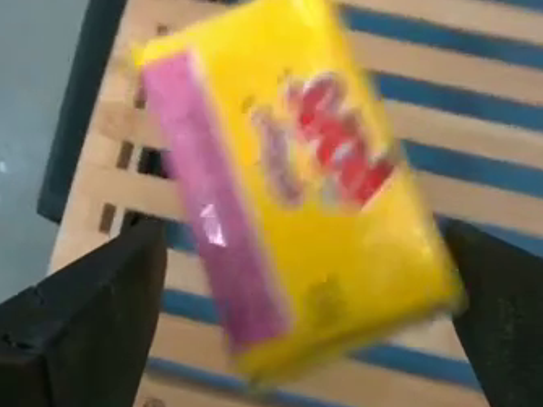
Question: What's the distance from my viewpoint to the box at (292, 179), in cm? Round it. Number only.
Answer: 9

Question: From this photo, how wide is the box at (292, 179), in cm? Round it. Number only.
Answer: 4

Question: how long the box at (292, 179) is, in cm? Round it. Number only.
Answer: 7

